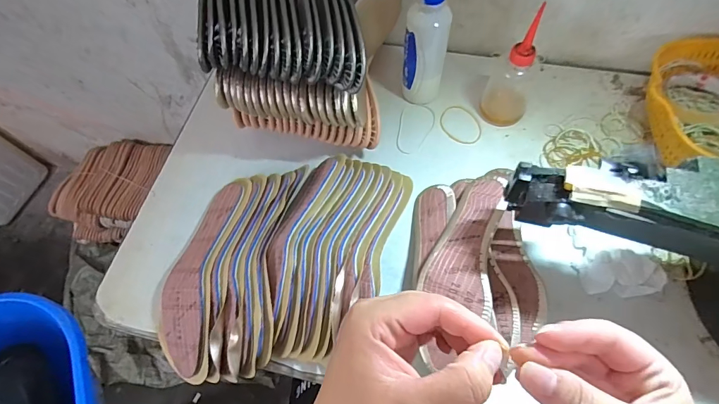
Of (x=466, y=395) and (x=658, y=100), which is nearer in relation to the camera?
(x=466, y=395)

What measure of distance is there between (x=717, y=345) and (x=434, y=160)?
14.80 inches

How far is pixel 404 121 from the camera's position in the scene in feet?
1.906

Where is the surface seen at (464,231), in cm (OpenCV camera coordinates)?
(12.0, 3.4, 45.1)

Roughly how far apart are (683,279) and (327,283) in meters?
0.411

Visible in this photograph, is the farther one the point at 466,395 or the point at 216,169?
the point at 216,169

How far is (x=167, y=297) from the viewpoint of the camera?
45.9cm

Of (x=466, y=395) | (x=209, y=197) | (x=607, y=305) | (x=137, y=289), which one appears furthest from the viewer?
(x=209, y=197)

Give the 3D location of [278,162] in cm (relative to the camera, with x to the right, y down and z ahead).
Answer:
(-11.5, -5.6, 55.9)

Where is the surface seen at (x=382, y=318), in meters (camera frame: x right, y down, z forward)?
(0.012, 0.061, 0.205)

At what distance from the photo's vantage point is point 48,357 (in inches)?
22.22

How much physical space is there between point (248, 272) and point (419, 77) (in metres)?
0.338

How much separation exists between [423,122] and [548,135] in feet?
0.574

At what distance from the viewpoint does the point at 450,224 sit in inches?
18.47

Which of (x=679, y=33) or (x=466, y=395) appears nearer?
(x=466, y=395)

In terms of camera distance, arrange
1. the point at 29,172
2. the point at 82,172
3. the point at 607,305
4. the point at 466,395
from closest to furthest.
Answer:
the point at 466,395 → the point at 607,305 → the point at 82,172 → the point at 29,172

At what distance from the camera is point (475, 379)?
184 millimetres

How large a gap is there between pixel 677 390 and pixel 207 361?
40.6cm

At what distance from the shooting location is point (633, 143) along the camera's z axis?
0.539 m

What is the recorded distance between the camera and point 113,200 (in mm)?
1094

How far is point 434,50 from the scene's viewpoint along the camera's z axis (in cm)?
51.3

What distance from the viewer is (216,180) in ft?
1.883

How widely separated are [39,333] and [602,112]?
865 mm
